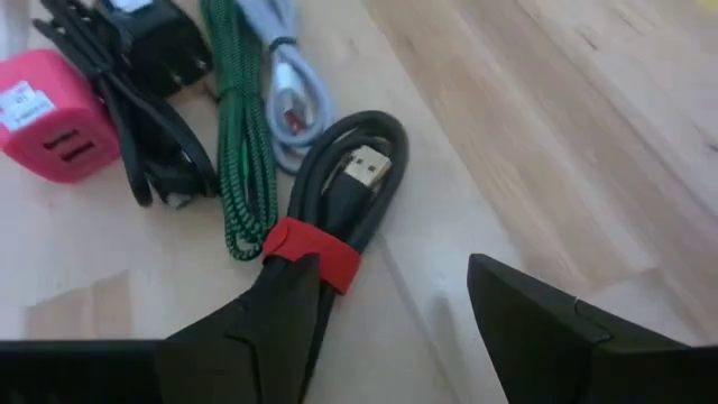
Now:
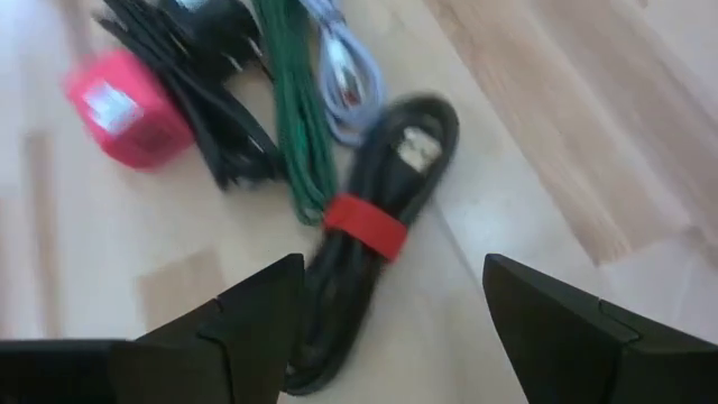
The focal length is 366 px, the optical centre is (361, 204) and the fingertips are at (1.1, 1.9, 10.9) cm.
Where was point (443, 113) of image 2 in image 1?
[393, 130]
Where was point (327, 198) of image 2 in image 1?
[265, 229]
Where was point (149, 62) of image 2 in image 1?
[82, 67]
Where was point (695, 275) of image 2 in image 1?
[658, 322]
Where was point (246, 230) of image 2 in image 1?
[168, 255]
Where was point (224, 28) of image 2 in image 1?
[167, 40]
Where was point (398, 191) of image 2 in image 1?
[344, 215]
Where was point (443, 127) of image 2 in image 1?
[393, 143]
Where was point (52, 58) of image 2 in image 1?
out of view
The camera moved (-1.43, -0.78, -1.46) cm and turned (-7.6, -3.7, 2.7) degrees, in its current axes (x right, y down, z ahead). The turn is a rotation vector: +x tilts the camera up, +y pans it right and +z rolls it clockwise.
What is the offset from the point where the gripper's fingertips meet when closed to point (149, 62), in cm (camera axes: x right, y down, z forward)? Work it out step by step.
In image 1: (82, 67)
Lens distortion: small
With the camera's turn undone = (82, 67) rotated by (7.6, 3.7, -2.7) degrees = (96, 30)
Shift in x = 96 − 149 = -53 px
Pixels from centre = 96 − 361 = -265 px
Depth = (focal length × move right − pixels from centre × move ahead) / shift = (366 × (-1.43) − (-265) × (-1.46)) / (-53) = (-523.38 − 386.9) / (-53) = -910.28 / (-53) = 17.2 cm
Right of the camera ≈ -10.1 cm
Down from the camera ≈ -6.8 cm
From the fingertips = (right, down, depth) − fingertips = (-10.1, -6.8, 17.2) − (1.1, 1.9, 10.9) = (-11.2, -8.7, 6.3) cm
Would closing now pinch that exact spot? no
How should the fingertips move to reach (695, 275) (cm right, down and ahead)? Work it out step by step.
In image 1: (658, 322)
Lens distortion: small
With the camera's turn undone = (658, 322) rotated by (7.6, 3.7, -2.7) degrees = (693, 261)
Shift in y = 261 − 275 = -14 px
Pixels from centre = 261 − 204 = 57 px
Depth = (focal length × move down − pixels from centre × move ahead) / shift = (366 × (-0.78) − 57 × (-1.46)) / (-14) = (-285.48 − (-83.22)) / (-14) = -202.26 / (-14) = 14.4 cm
Right of the camera ≈ 13.3 cm
Down from the camera ≈ 2.8 cm
From the fingertips = (right, down, depth) − fingertips = (13.3, 2.8, 14.4) − (1.1, 1.9, 10.9) = (12.2, 0.9, 3.5) cm
Would closing now pinch that exact spot? no
